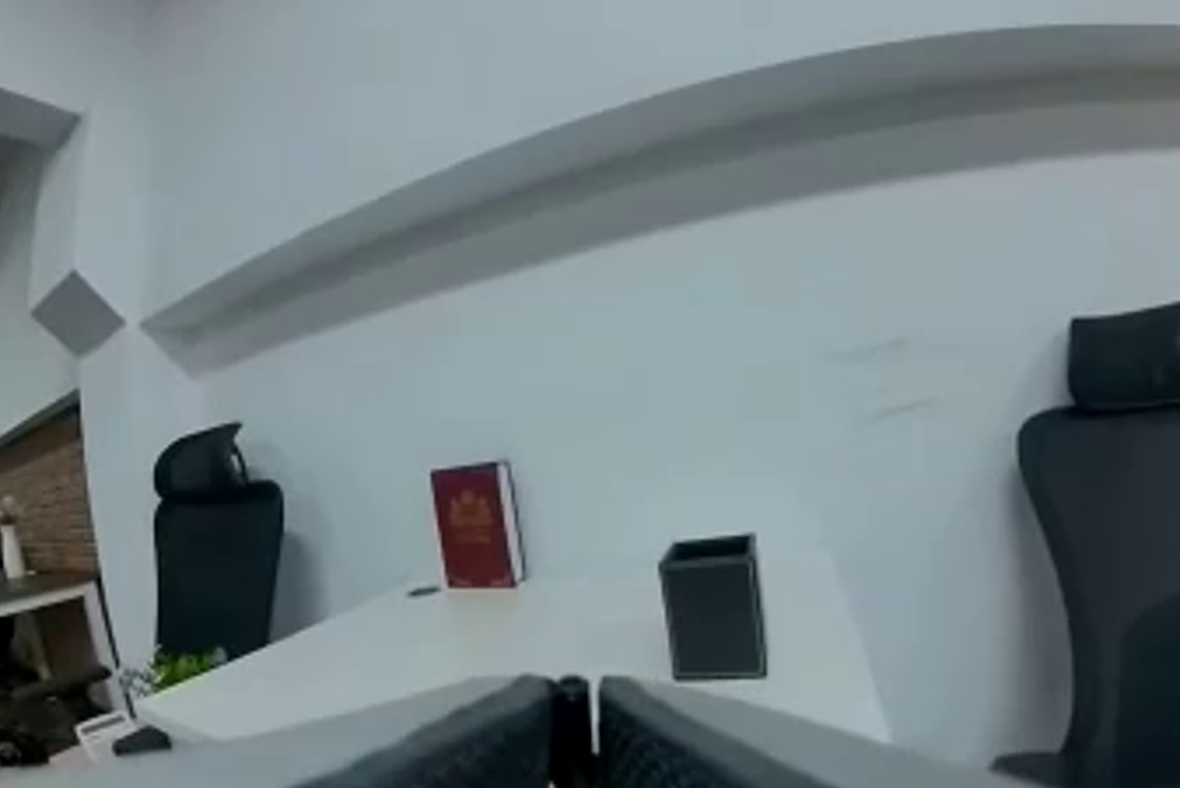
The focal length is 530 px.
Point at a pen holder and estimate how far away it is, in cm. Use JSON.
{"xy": [716, 604], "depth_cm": 44.3}
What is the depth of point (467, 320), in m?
0.987
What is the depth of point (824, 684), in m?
0.399
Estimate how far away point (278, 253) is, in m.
1.005
